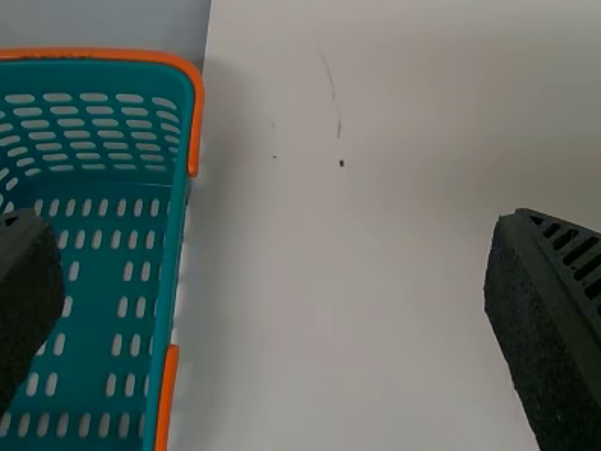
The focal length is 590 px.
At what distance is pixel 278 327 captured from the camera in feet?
1.46

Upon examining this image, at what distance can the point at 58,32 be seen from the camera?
2.191ft

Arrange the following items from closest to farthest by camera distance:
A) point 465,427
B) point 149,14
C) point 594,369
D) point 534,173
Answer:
point 594,369 → point 465,427 → point 534,173 → point 149,14

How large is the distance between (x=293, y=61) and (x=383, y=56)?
0.276 feet

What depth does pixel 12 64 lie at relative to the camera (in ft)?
1.62

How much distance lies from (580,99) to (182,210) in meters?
0.37

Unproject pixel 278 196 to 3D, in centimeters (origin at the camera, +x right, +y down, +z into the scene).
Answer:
(-1.8, -2.4, 48.8)

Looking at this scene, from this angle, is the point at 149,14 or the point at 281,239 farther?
the point at 149,14

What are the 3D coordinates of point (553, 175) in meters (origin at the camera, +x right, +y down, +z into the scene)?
(0.214, -0.042, 0.493)

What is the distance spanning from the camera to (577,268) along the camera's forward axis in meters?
0.10

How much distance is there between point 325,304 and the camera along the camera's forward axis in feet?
1.48

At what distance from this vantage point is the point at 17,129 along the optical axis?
0.56 meters

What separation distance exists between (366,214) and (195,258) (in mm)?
140

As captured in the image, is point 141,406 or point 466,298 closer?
point 466,298

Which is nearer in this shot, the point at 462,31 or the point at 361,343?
the point at 361,343

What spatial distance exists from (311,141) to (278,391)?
0.20 m

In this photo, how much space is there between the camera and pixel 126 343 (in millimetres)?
572

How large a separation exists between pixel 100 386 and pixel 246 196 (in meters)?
0.23

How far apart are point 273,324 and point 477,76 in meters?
0.29

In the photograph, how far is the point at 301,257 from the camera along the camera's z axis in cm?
46.7

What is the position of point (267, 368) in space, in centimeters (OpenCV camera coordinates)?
(-2.3, 10.1, 43.5)

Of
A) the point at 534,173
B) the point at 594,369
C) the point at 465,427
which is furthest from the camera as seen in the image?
the point at 534,173

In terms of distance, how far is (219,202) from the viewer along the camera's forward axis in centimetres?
48.6
